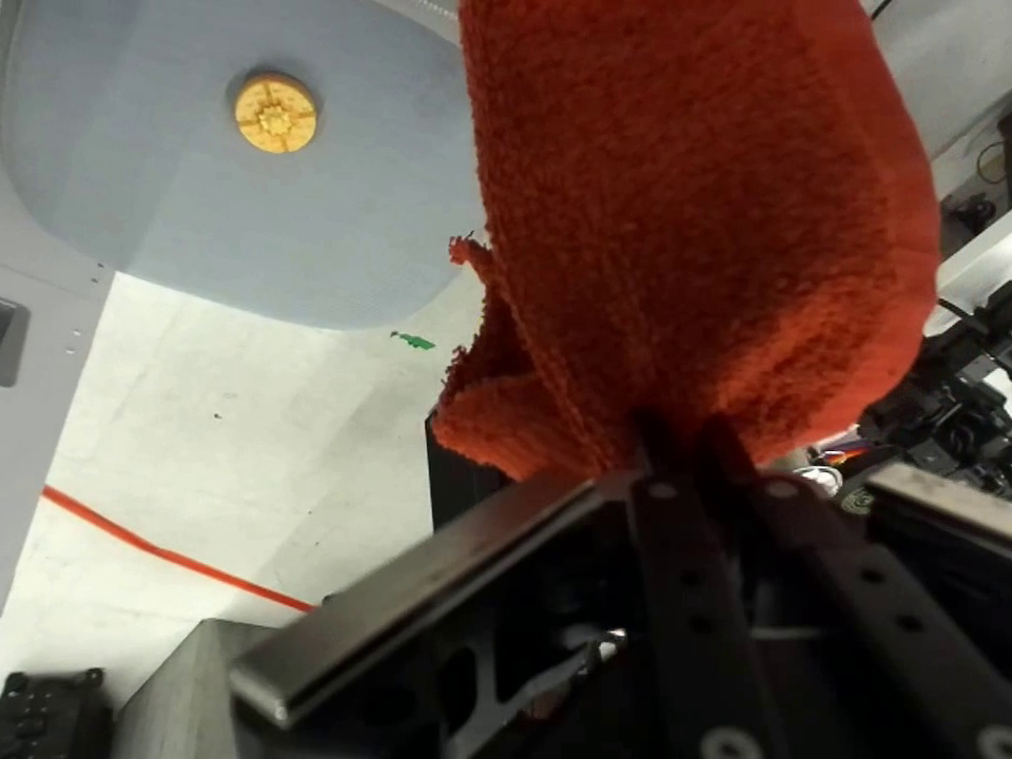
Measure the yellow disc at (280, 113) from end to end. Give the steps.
Actual size ≈ 7.4 cm
Edges: (234, 113), (316, 113)
Size in pixels = 316 - 234 = 82 px
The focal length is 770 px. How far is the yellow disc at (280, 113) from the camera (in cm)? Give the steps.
Distance = focal length · actual size / size in pixels = 770 · 7.4 / 82 = 69.5 cm
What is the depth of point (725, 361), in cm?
16.1
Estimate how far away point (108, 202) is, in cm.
77.0
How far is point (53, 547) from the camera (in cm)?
187.3
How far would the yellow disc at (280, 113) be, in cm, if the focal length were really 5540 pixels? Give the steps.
Distance = focal length · actual size / size in pixels = 5540 · 7.4 / 82 = 500.0 cm
